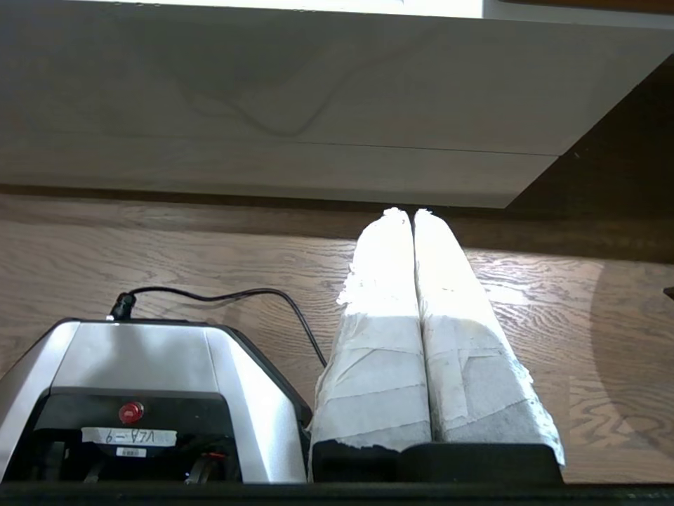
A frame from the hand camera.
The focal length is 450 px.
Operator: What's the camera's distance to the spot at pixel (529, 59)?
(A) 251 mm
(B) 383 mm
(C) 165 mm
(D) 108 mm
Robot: B
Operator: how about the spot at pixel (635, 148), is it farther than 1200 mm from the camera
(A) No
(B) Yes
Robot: A
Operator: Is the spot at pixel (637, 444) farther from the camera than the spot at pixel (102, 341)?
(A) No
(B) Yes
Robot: B
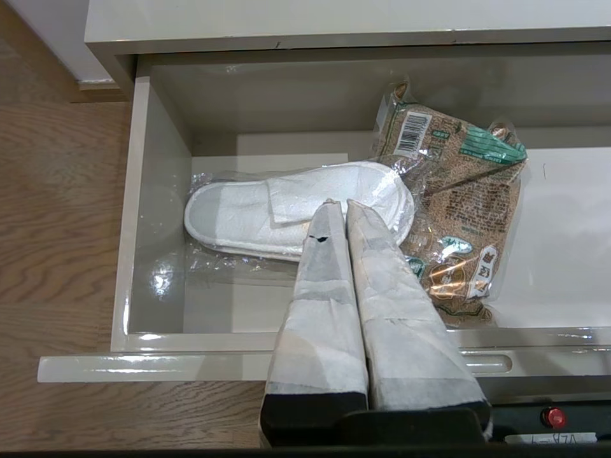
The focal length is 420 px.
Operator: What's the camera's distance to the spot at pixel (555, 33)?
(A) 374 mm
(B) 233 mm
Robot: A
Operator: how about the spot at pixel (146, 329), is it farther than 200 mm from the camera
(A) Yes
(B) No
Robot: A
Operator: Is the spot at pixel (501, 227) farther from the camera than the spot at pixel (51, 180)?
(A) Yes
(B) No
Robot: B
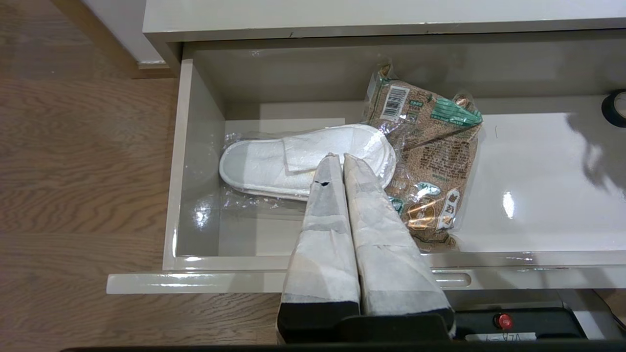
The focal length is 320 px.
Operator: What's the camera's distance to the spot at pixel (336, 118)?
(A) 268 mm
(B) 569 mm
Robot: B
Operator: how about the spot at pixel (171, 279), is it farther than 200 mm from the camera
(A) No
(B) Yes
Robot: B
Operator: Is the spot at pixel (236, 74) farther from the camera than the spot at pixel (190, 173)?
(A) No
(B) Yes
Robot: B
